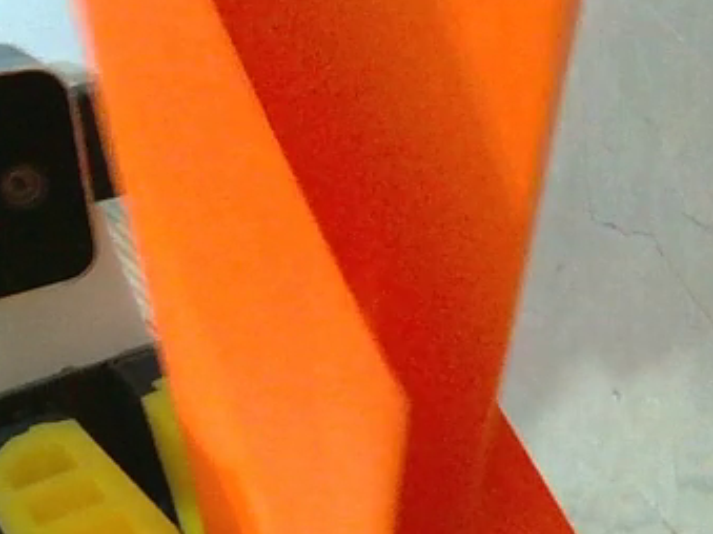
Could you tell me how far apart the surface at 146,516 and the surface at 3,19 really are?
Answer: Approx. 54.0 centimeters
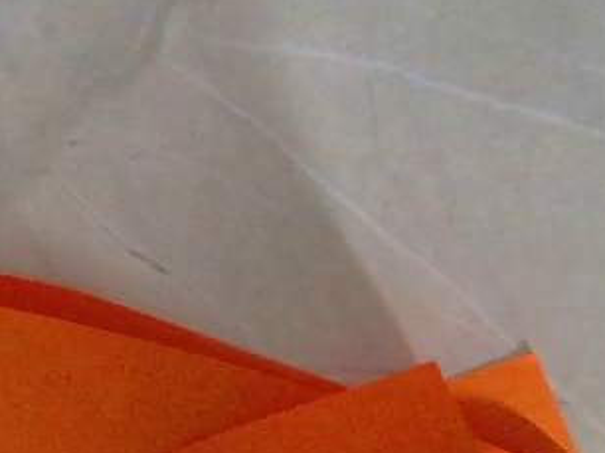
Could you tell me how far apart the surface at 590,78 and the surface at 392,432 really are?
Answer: Approx. 3.8 centimeters
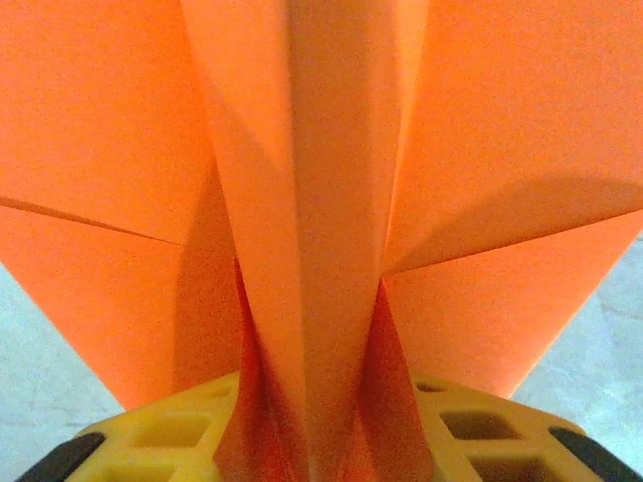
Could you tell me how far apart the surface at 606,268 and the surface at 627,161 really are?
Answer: Approx. 2.2 centimeters
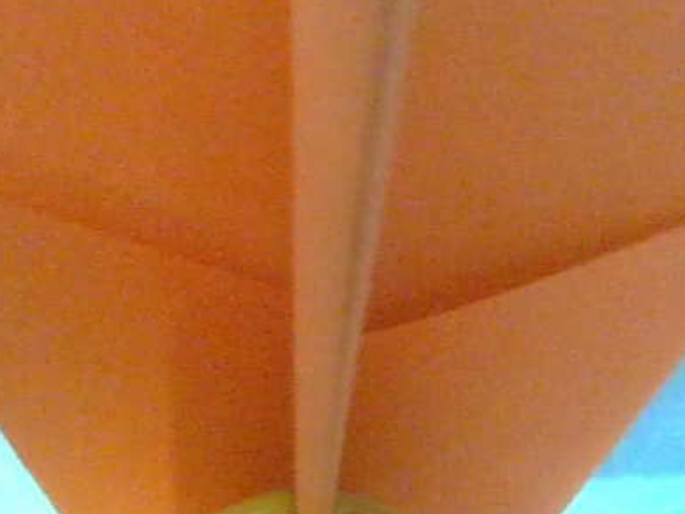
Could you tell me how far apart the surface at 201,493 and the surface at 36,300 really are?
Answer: Approx. 3.6 centimeters
